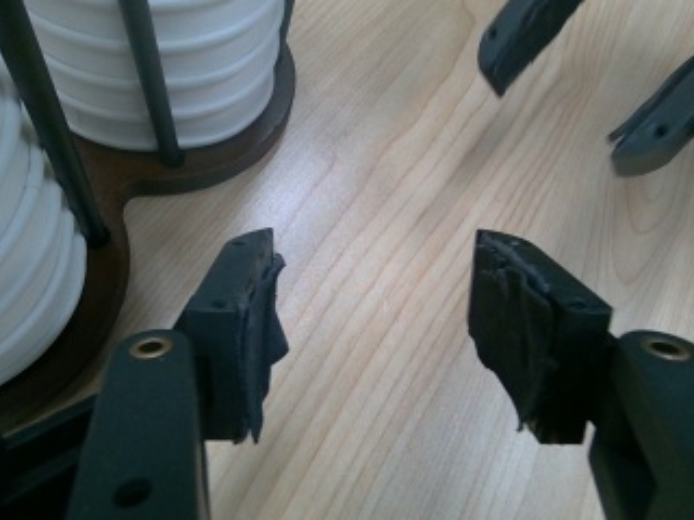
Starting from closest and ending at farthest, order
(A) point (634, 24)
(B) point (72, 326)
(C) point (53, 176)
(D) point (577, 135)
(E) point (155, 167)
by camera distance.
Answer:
(C) point (53, 176) < (B) point (72, 326) < (E) point (155, 167) < (D) point (577, 135) < (A) point (634, 24)

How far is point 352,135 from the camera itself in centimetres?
20.0

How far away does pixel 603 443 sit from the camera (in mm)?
73

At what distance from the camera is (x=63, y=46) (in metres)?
0.123

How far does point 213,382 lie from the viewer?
74mm

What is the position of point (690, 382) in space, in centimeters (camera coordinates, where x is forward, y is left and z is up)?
(6.3, -4.5, -1.6)

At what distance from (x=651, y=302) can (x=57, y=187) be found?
0.220 m

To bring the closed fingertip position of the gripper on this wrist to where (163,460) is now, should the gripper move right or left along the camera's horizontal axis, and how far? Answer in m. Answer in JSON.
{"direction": "left", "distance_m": 0.025}

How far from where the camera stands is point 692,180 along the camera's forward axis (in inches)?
9.39

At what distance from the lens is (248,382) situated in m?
0.076

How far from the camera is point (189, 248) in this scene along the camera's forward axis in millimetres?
163

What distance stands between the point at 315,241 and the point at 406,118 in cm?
7.7

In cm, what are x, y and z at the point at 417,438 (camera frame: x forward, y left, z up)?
(15.5, -2.3, -5.8)

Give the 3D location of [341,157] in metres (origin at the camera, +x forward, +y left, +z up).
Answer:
(0.194, 0.003, 0.042)

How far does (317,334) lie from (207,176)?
6.9 centimetres

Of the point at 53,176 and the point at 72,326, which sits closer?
the point at 53,176

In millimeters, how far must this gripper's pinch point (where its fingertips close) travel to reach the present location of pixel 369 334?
55

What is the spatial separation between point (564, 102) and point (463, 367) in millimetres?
153

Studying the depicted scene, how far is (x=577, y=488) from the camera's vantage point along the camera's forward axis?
0.161 metres

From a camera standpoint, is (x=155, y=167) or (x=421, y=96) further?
(x=421, y=96)

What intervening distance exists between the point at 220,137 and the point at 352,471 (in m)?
0.121

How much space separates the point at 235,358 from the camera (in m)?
0.073

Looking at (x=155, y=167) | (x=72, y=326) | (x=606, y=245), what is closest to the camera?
(x=72, y=326)

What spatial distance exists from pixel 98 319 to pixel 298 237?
2.84 inches

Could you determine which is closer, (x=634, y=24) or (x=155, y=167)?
(x=155, y=167)

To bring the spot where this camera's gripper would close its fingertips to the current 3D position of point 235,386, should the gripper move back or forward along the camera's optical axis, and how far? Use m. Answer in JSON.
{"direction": "back", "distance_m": 0.040}

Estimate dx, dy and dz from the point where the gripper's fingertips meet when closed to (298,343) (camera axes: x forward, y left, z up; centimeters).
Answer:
(4.4, 2.1, -2.1)
